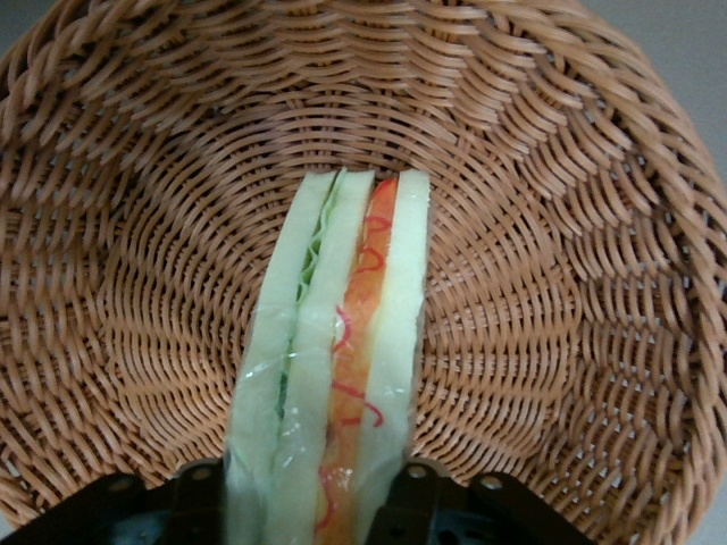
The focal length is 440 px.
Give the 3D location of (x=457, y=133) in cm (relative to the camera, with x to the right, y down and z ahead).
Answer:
(3.7, -5.9, 17.9)

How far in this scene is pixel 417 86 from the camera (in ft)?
0.556

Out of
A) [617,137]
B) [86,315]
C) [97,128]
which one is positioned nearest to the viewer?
[617,137]

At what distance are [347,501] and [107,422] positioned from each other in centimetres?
15.0

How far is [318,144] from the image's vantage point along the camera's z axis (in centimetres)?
19.1

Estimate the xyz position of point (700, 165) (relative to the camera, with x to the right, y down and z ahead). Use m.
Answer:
(0.105, -0.036, 0.137)

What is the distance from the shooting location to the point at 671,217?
5.89 inches

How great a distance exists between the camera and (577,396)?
0.643ft

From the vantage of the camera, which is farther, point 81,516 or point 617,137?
point 617,137

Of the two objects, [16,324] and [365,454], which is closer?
[365,454]

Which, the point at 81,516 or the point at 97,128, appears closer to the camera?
the point at 81,516

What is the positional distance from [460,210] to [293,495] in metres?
0.131

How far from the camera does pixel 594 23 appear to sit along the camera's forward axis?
0.429 feet

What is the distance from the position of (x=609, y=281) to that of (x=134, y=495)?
17.5 cm

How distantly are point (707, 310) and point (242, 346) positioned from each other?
0.627 feet

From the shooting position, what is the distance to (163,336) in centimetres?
21.4

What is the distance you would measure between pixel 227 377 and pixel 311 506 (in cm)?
11.8

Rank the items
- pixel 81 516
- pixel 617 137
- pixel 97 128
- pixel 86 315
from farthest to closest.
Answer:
pixel 86 315 > pixel 97 128 > pixel 617 137 > pixel 81 516

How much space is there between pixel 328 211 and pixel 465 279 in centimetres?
7.3

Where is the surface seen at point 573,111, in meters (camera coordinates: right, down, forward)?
(0.072, -0.058, 0.153)

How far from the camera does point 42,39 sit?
14.4cm

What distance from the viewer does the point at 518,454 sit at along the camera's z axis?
8.25 inches

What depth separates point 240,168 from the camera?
0.645 feet
